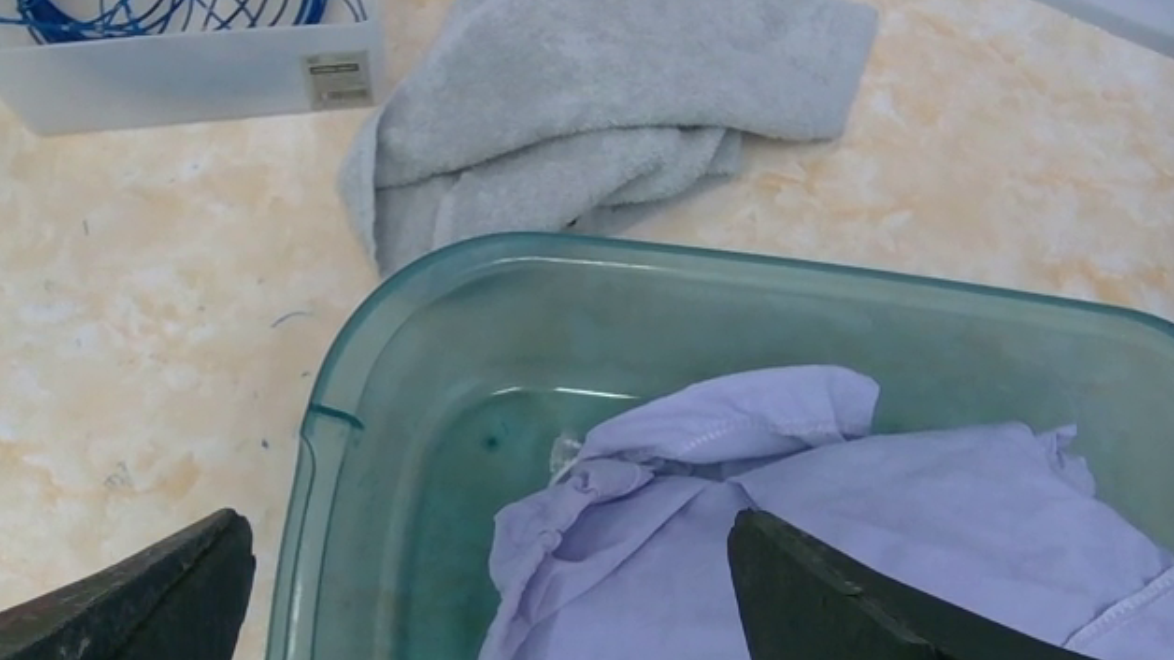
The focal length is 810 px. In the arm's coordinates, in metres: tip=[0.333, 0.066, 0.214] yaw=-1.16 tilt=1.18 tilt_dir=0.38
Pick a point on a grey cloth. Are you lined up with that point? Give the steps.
Grey cloth: pixel (595, 81)
Going straight down, the gripper lands at: (459, 607)
Offset right in the picture ≈ 0.050 m
Offset up in the picture ≈ 0.218 m
Picture right, in the arm's axes = (cos(yaw), sin(yaw)) = (cos(-1.16), sin(-1.16)) = (0.399, -0.917)
Picture up, in the arm's axes = (-sin(yaw), cos(yaw)) = (0.917, 0.399)
Move = offset right × picture right + offset up × picture up = 0.050 × (0.399, -0.917) + 0.218 × (0.917, 0.399) = (0.220, 0.041) m
Goal = tip + move = (0.333, 0.066) + (0.220, 0.041) = (0.553, 0.107) m
Distance to move = √(0.220² + 0.041²) = 0.224 m
Lined up (within 0.02 m)? 0.224 ≥ 0.02, so no
